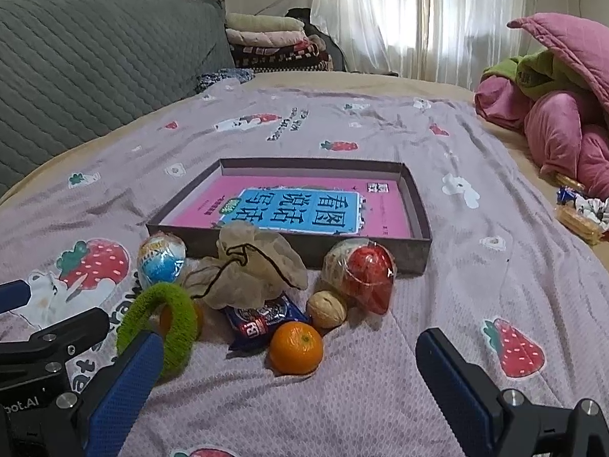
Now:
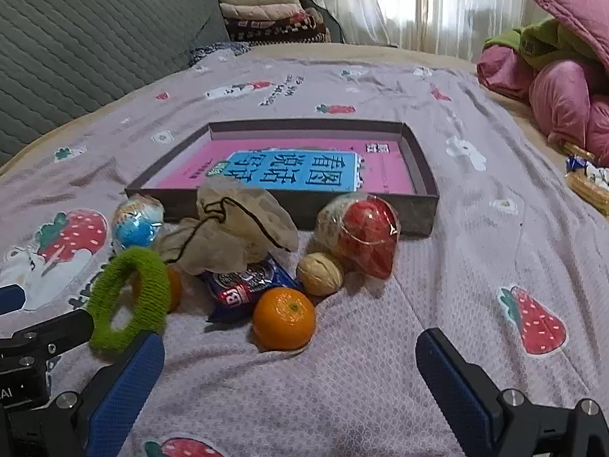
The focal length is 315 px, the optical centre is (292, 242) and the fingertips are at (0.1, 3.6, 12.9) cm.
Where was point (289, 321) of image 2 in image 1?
[301, 350]
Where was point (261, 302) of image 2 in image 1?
[277, 334]
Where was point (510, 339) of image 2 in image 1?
[491, 365]
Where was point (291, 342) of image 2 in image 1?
[302, 367]
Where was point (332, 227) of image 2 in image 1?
[337, 270]
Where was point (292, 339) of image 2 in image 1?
[303, 365]
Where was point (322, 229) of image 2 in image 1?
[329, 270]
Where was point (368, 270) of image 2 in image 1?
[368, 306]
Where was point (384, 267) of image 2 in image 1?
[382, 304]
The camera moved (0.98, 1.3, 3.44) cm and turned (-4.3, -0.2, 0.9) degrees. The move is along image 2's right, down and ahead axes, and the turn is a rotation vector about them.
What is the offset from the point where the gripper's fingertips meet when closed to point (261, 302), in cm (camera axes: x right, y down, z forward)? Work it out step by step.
Same point in image 1: (277, 334)
Lens distortion: small
Without the rotation = (277, 334) rotated by (4.3, 0.2, -0.9) degrees = (280, 309)
Parallax in x = 280 - 261 = 19 px
Pixels from centre = 280 - 292 = -12 px
Depth = (focal length · move right - pixels from centre · move ahead) / parallax = (315 · 0.98 - (-12) · 3.44) / 19 = (308.7 - (-41.28)) / 19 = 349.98 / 19 = 18.4 cm
Right of the camera = (x - centre x) · depth / focal length = (261 - 292) · 18.4 / 315 = -1.8 cm
Down from the camera = (y - centre y) · depth / focal length = (302 - 242) · 18.4 / 315 = 3.5 cm
From the fingertips = (right, down, depth) - fingertips = (-1.8, 3.5, 18.4) - (0.1, 3.6, 12.9) = (-1.9, -0.1, 5.5) cm
If I closed now, would that point be between the fingertips? no
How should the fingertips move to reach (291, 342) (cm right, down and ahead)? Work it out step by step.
Same point in image 1: (302, 367)
Lens distortion: small
Without the rotation = (302, 367) rotated by (4.3, 0.2, -0.9) degrees = (305, 340)
Parallax in x = 305 - 291 = 14 px
Pixels from centre = 305 - 292 = 13 px
Depth = (focal length · move right - pixels from centre · move ahead) / parallax = (315 · 0.98 - 13 · 3.44) / 14 = (308.7 - 44.72) / 14 = 263.98 / 14 = 18.9 cm
Right of the camera ≈ -0.1 cm
Down from the camera ≈ 6.2 cm
From the fingertips = (right, down, depth) - fingertips = (-0.1, 6.2, 18.9) - (0.1, 3.6, 12.9) = (-0.2, 2.6, 6.0) cm
If I closed now, would that point be between the fingertips? no
